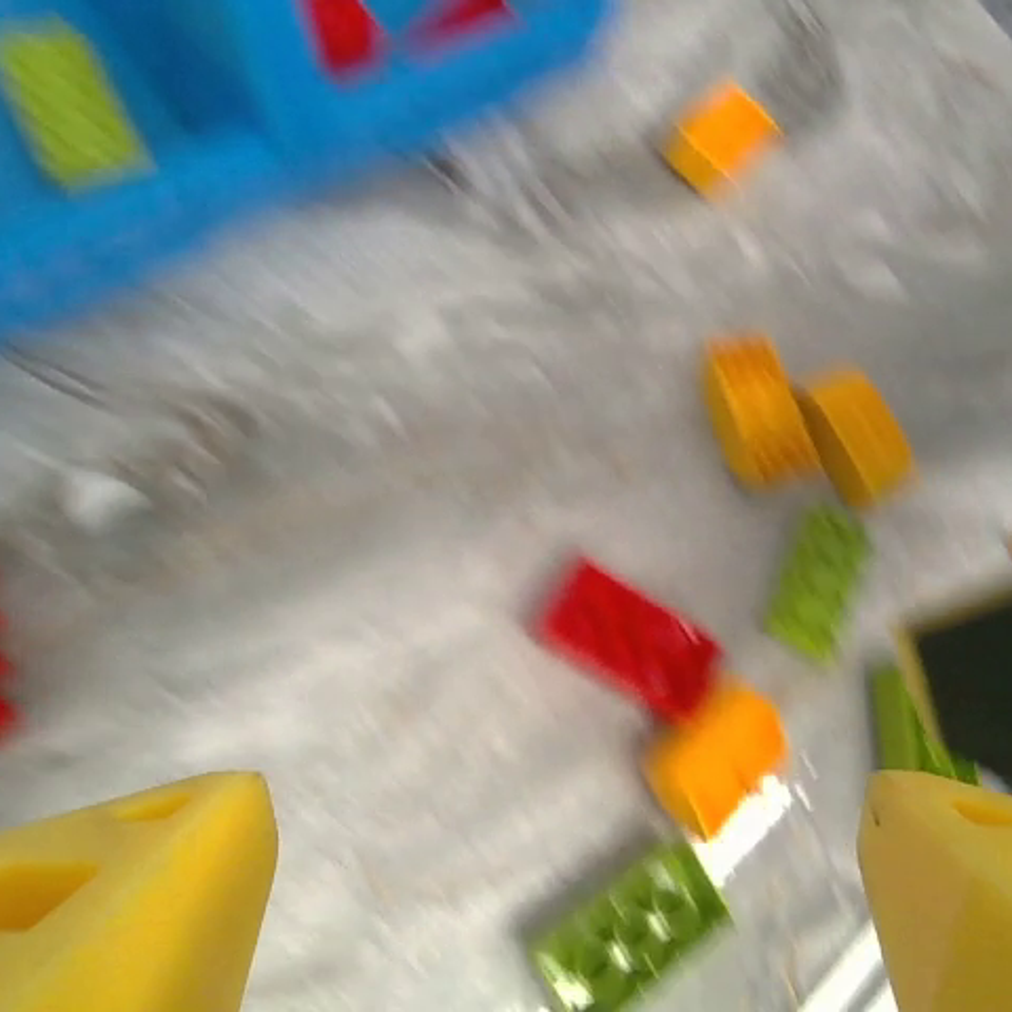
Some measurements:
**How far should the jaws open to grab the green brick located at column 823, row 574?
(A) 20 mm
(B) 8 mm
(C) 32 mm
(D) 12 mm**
C

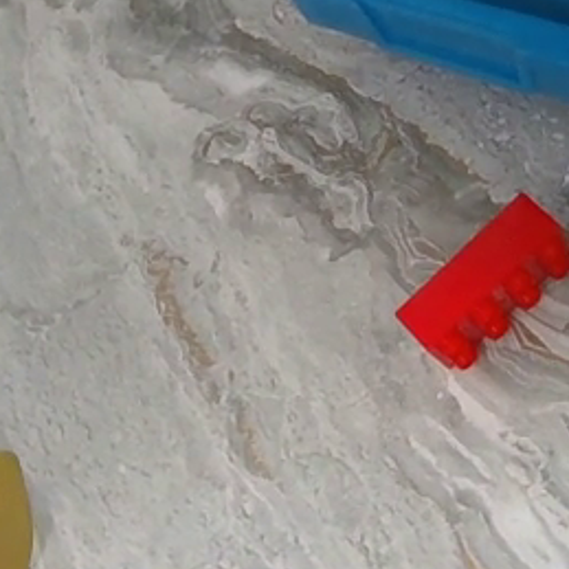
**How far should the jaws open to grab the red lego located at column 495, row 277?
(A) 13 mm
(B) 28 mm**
B

